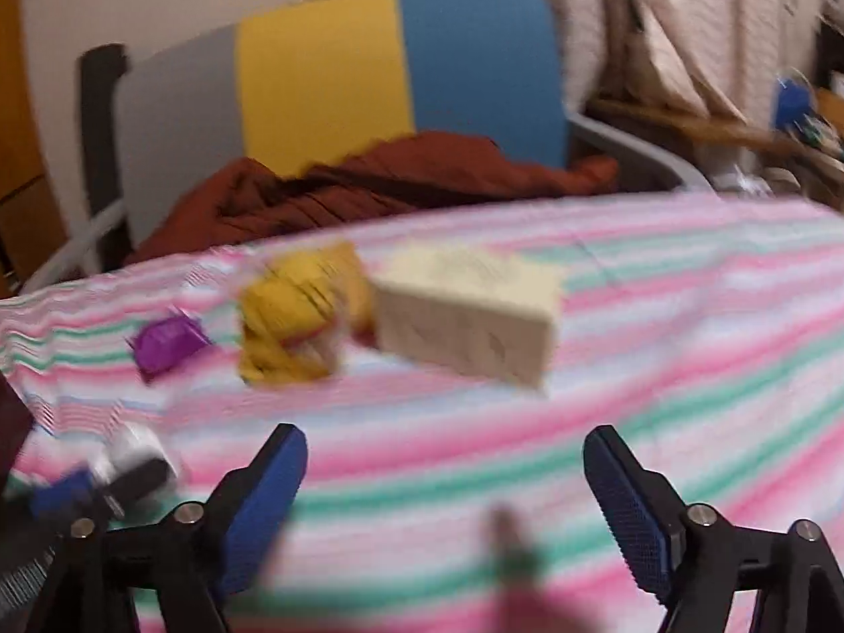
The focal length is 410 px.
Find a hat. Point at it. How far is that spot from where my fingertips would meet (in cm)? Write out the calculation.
Where the fingertips would meet: pixel (446, 427), depth ≈ 12.9 cm
Hat: pixel (293, 322), depth ≈ 19.3 cm
Forward = object depth - fingertip depth = 19.3 - 12.9 = 6.4 cm
Right of the fingertips ≈ -7.5 cm
Down from the fingertips ≈ -3.2 cm
Straight-line distance = √(forward² + right² + down²) = √(6.4² + (-7.5)² + (-3.2)²) = 10.4 cm
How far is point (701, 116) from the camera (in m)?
0.92
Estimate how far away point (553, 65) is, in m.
0.84
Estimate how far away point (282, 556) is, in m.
0.14
